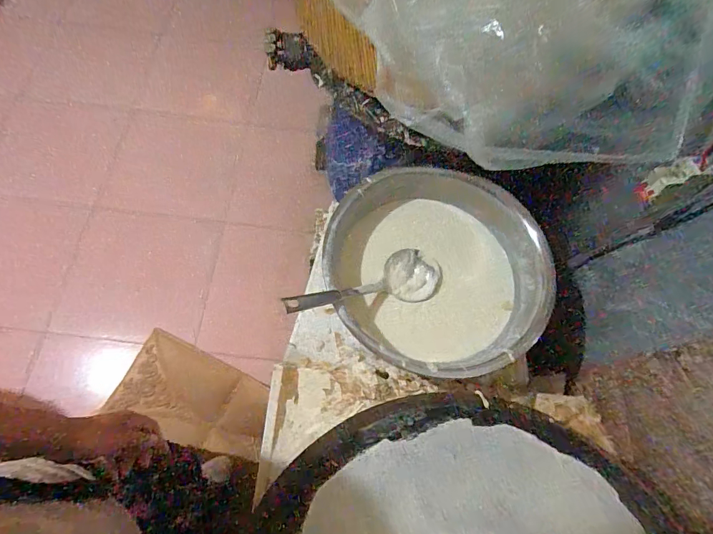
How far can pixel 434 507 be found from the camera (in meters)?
0.428

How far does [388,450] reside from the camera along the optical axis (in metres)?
0.442

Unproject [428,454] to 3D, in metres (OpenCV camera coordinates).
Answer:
(0.080, 0.209, 0.446)

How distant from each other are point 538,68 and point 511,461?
0.539 metres

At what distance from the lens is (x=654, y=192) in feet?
2.010

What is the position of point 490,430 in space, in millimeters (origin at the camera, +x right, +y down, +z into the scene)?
(152, 186, 461)

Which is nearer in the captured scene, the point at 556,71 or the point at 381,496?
the point at 381,496

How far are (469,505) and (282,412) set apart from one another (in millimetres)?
365

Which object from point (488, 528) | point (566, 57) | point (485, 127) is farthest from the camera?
point (485, 127)

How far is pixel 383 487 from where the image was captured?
1.410 feet

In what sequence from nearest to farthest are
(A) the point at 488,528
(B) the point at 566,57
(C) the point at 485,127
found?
(A) the point at 488,528 → (B) the point at 566,57 → (C) the point at 485,127

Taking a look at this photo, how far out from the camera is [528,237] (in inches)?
29.10

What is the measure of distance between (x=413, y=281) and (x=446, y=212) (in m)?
0.152

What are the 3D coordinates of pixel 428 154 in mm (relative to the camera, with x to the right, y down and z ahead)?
(131, -206, 724)

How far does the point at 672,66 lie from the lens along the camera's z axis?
560 mm

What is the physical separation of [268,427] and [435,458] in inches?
13.69

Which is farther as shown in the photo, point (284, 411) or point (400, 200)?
point (400, 200)

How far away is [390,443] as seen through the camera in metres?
0.445

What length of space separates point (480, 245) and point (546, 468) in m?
0.422

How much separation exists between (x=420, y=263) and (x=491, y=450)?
377 mm

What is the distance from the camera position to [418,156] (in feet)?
2.391

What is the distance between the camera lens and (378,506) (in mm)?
423

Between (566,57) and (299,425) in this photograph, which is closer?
(566,57)
